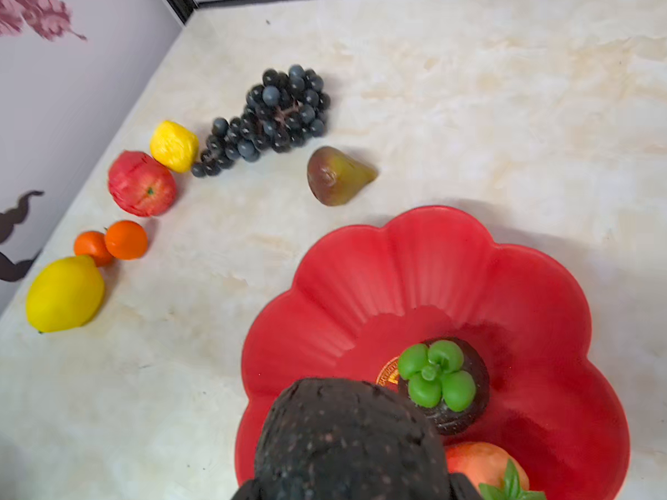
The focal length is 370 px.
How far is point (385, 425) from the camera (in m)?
0.084
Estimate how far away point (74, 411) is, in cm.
40.5
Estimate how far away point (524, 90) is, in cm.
36.0
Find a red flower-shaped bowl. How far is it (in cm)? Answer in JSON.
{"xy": [408, 281], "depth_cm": 31.1}
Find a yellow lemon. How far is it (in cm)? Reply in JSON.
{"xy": [64, 297], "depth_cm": 41.2}
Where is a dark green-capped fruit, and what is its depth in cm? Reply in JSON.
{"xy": [445, 383], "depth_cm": 23.0}
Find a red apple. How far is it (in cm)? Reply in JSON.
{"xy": [142, 186], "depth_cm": 43.0}
